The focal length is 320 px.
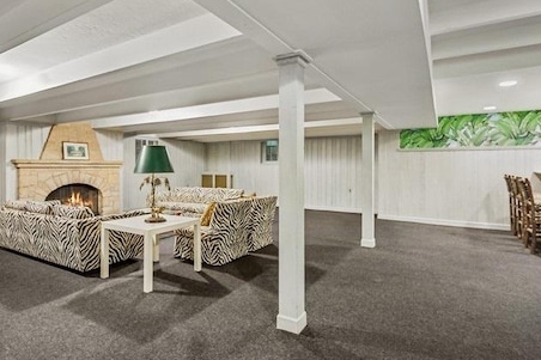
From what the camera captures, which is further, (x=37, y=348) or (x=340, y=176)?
(x=340, y=176)

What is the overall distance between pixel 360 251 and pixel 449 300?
5.65 ft

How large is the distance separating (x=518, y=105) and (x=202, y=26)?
5.98 meters

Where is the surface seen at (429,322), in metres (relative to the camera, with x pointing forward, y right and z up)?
(2.64, 1.25, -1.13)

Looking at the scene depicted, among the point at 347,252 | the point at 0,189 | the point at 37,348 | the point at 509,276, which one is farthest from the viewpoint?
the point at 0,189

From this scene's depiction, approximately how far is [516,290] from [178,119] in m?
5.55

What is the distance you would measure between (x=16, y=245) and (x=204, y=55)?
400cm

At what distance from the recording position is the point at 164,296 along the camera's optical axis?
295 cm

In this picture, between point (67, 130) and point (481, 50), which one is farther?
point (67, 130)

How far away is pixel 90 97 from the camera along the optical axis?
4.14 m

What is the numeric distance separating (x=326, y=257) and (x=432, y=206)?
4034 millimetres

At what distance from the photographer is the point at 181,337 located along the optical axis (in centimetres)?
224

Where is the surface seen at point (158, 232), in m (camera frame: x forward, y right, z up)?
(3.26, -1.19, -0.55)

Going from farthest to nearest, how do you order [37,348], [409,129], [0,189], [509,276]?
[409,129] > [0,189] > [509,276] > [37,348]

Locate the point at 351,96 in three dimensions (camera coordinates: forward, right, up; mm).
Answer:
(3731, 918, 975)

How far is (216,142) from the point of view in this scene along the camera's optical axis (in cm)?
1112

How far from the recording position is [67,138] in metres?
6.76

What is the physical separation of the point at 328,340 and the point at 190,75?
106 inches

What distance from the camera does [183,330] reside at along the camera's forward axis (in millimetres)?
2335

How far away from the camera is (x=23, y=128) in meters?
6.06

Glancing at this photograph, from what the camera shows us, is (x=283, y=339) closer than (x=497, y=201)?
Yes

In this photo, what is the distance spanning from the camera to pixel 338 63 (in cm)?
256

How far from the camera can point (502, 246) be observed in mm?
5188
